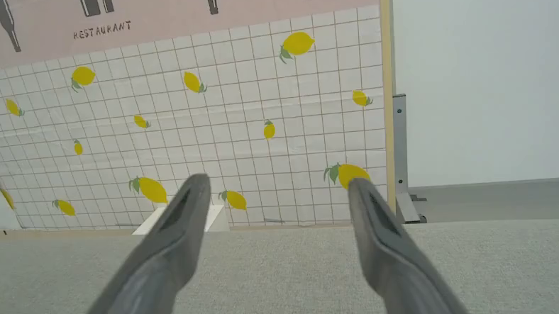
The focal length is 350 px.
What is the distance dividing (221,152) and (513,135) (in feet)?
2.68

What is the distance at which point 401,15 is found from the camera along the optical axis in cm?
92.2

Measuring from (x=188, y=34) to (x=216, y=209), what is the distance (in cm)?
47.7

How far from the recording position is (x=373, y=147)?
34.65 inches

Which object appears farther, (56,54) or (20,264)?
(56,54)

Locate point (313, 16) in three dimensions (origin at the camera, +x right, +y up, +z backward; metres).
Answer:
(0.078, 0.318, -0.790)

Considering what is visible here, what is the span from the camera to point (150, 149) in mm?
988

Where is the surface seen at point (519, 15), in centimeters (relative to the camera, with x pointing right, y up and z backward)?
(60.6, 35.7, -88.3)

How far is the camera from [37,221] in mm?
1171

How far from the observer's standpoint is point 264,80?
2.827ft

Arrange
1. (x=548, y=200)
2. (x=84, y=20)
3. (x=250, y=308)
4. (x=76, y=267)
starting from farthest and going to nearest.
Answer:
(x=548, y=200) > (x=84, y=20) > (x=76, y=267) > (x=250, y=308)

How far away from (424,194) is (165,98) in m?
0.82

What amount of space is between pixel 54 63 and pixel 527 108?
4.268ft

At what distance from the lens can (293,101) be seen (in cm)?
87.0

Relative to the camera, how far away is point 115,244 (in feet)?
1.55

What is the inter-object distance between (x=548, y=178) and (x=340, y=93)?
0.69 metres

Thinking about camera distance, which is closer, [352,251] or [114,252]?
[352,251]

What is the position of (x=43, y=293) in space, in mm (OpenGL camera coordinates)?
(-264, -154, -378)

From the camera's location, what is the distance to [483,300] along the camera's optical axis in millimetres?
287

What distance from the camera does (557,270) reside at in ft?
1.02

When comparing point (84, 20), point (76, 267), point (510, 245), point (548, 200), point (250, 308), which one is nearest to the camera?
point (250, 308)

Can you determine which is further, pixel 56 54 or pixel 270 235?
pixel 56 54

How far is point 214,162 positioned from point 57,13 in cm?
56.7
